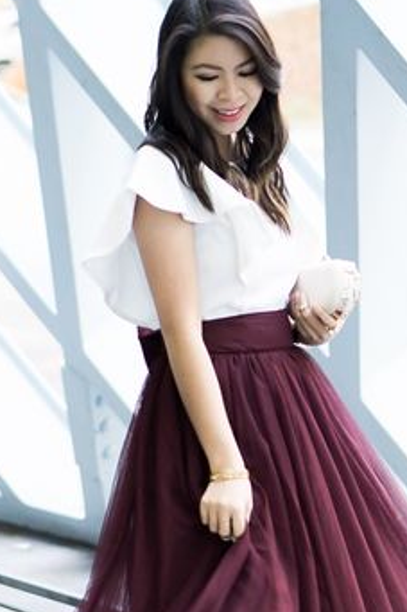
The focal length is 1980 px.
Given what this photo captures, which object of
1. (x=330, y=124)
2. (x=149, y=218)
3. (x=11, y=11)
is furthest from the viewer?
(x=11, y=11)

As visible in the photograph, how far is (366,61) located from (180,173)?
4.98 feet

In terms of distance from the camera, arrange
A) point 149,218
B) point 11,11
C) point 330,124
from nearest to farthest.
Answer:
point 149,218 < point 330,124 < point 11,11

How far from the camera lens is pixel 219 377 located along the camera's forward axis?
3.05 meters

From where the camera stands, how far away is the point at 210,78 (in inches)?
117

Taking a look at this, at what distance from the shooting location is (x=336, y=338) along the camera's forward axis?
16.1ft

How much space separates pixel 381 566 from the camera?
3.05 metres

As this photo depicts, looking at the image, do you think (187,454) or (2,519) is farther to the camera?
(2,519)

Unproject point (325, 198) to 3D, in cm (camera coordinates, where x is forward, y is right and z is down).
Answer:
(462, 28, -25)

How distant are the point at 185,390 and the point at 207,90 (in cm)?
45

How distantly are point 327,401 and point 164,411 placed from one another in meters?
0.27

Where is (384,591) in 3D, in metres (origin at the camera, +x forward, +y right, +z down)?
(3.01, 0.28, 0.44)

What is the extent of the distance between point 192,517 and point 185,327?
29cm

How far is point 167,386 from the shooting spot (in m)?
3.07

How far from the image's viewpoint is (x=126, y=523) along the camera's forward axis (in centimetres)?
308

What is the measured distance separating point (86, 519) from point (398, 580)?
11.2ft

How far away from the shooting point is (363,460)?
123 inches

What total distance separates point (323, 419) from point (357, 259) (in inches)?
63.6

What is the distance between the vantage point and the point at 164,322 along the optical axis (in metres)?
2.97

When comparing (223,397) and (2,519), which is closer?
(223,397)

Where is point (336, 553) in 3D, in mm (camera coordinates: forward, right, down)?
(2985, 201, 375)

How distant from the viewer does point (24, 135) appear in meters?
6.23

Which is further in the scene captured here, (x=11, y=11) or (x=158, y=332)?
(x=11, y=11)
